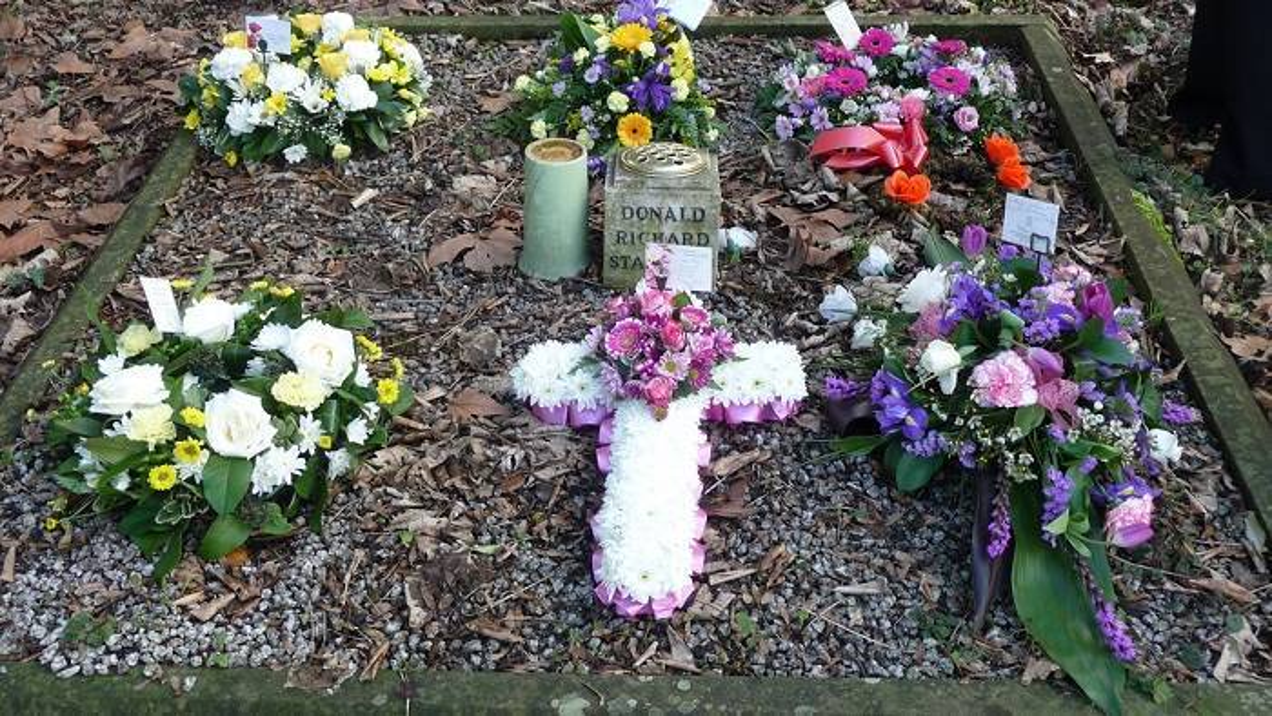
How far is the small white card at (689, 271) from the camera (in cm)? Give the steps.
Edges: (666, 267), (715, 267)
Physical size ~ 13.1 cm
Size in the image = 715 - 666 = 49 px
Focal length ~ 1210 px
Distance = focal length * physical size / size in the image = 1210 * 13.1 / 49 = 323.5 cm
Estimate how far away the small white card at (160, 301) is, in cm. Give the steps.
Edges: (153, 277), (172, 333)
Physical size ~ 13.6 cm
Size in the image = sqrt((172 - 153)**2 + (333 - 277)**2) = 59 px
Distance = focal length * physical size / size in the image = 1210 * 13.6 / 59 = 278.9 cm
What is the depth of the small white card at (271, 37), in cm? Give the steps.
Edges: (246, 34), (291, 34)
Physical size ~ 15.6 cm
Size in the image = 291 - 246 = 45 px
Distance = focal length * physical size / size in the image = 1210 * 15.6 / 45 = 419.5 cm
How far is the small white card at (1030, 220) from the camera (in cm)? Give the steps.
Edges: (1002, 219), (1058, 229)
Physical size ~ 14.0 cm
Size in the image = sqrt((1058 - 1002)**2 + (229 - 219)**2) = 57 px
Distance = focal length * physical size / size in the image = 1210 * 14.0 / 57 = 297.2 cm
